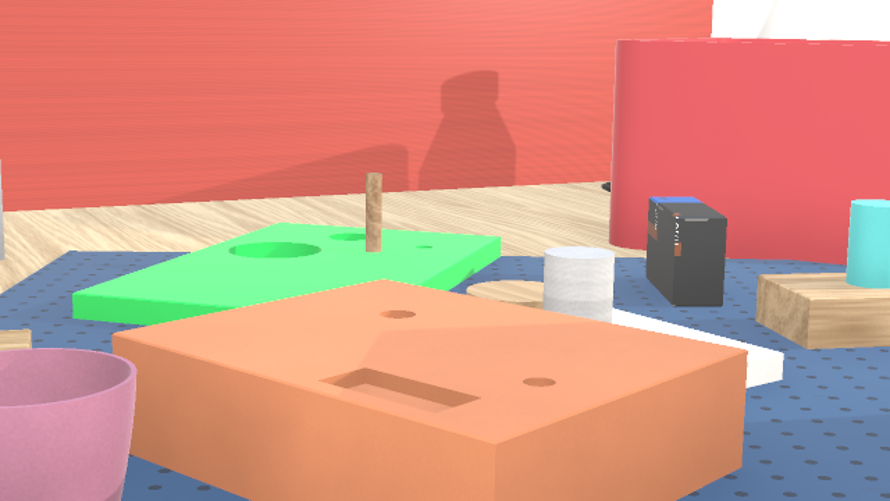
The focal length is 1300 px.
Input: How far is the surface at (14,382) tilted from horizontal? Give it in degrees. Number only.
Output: 84
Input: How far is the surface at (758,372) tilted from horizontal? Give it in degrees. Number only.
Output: 90
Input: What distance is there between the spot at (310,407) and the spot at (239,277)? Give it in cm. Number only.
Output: 24
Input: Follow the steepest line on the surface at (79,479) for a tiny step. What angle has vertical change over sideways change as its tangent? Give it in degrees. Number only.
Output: 80
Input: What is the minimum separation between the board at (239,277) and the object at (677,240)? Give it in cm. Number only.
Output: 8
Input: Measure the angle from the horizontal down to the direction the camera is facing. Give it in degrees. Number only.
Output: 10
